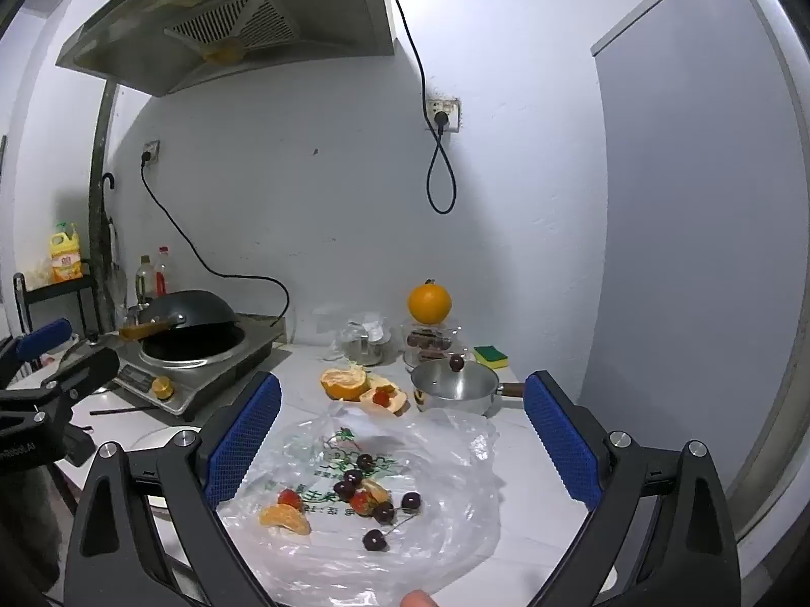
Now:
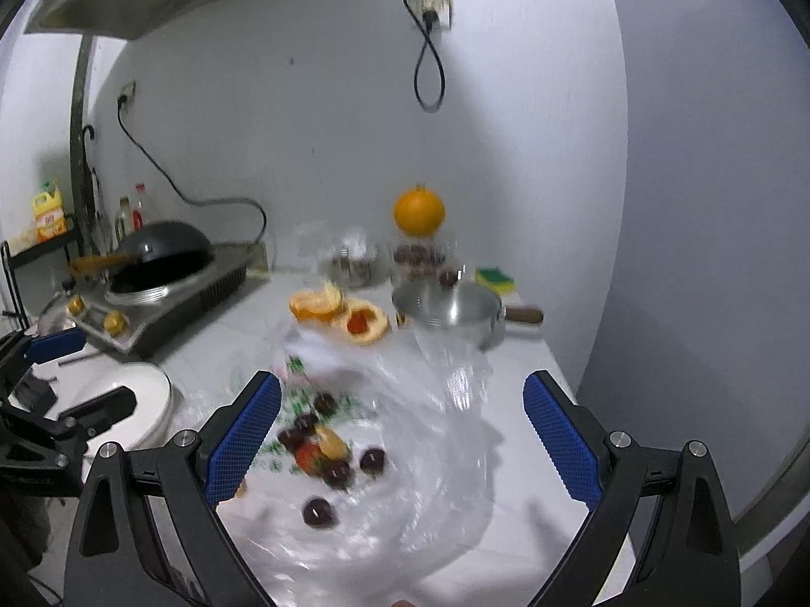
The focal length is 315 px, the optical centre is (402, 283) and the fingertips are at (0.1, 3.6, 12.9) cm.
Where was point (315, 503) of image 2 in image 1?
[372, 533]
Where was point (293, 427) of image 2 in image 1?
[343, 480]
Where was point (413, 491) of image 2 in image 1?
[446, 519]
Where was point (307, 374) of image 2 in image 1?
[355, 441]
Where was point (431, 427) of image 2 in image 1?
[455, 477]
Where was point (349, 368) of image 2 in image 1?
[387, 437]
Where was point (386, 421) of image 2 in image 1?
[418, 474]
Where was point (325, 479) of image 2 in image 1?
[376, 517]
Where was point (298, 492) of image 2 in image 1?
[356, 528]
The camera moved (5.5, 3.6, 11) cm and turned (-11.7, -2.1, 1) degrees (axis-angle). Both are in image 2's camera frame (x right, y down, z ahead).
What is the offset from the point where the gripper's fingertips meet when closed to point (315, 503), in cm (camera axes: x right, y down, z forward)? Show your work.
In image 1: (372, 533)
Lens distortion: too large to triangulate
Depth by eye ≈ 20.2 cm
Right of the camera ≈ -7.1 cm
Down from the camera ≈ 17.9 cm
Offset = (right, down, depth) - fingertips = (-7.1, 17.9, 20.2) - (0.1, 3.6, 12.9) = (-7.2, 14.3, 7.3) cm
Between the fingers? no
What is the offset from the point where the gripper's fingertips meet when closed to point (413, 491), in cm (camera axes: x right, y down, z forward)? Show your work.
In image 1: (446, 519)
Lens distortion: too large to triangulate
Depth by eye ≈ 23.9 cm
Right of the camera ≈ 1.0 cm
Down from the camera ≈ 18.8 cm
Offset = (right, down, depth) - fingertips = (1.0, 18.8, 23.9) - (0.1, 3.6, 12.9) = (0.9, 15.2, 11.0) cm
Between the fingers? no
